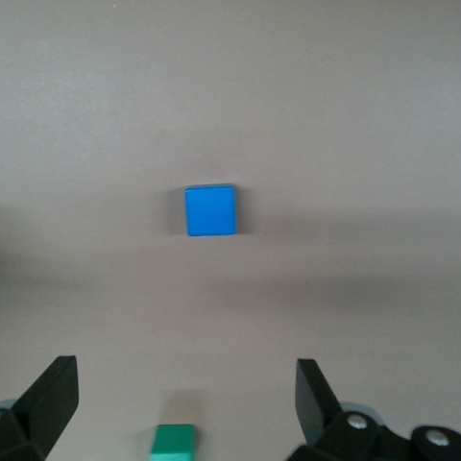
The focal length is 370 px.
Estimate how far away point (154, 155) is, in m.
0.41
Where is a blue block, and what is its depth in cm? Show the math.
Location: (209, 204)
Endpoints: (209, 184), (211, 235)
Span in the image = sqrt((211 - 209)^2 + (235 - 184)^2) = 51 px
Real span: about 5.2 cm
Distance = focal length * real span / span in the image = 370 * 5.2 / 51 = 37.7 cm
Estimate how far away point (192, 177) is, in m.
0.42
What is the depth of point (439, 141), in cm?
40.5
